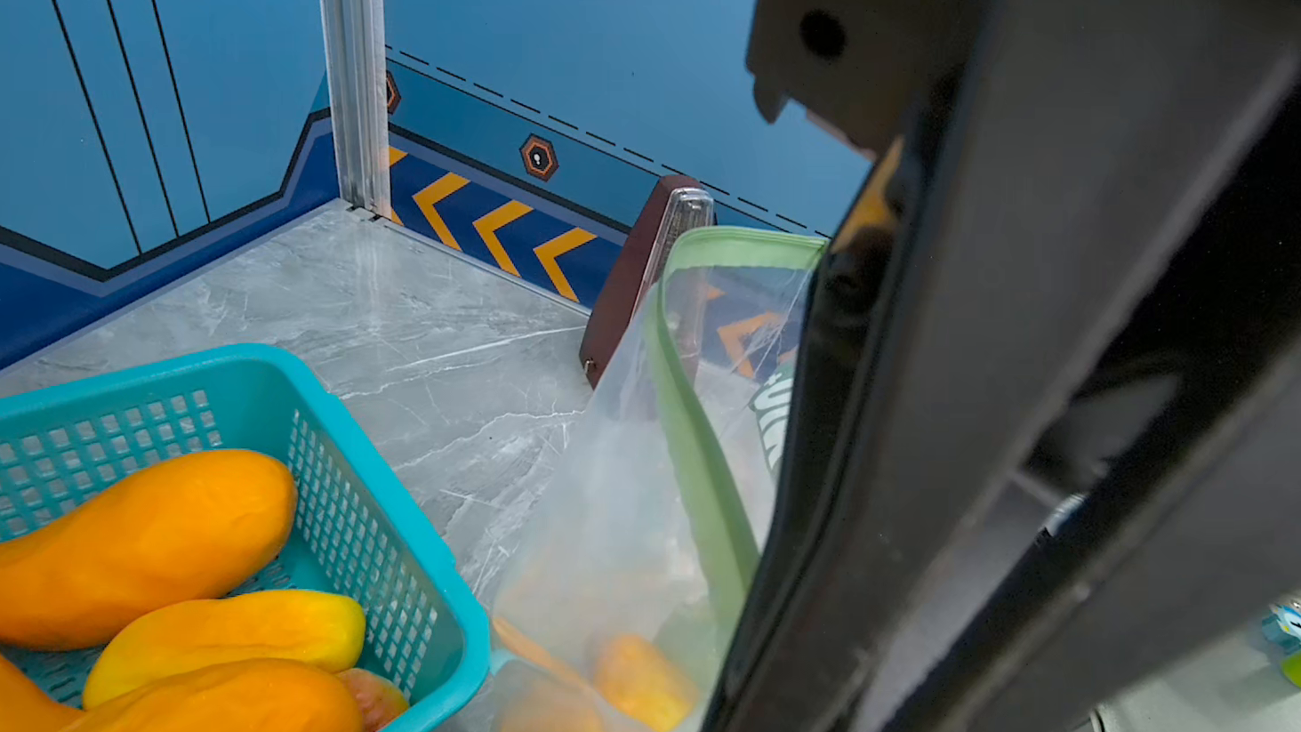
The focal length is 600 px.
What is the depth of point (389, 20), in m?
0.64
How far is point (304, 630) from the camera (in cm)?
32.5
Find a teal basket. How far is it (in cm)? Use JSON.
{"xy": [8, 466], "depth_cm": 30.8}
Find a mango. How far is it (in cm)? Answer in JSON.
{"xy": [168, 540], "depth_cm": 32.1}
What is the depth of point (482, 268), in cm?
69.3
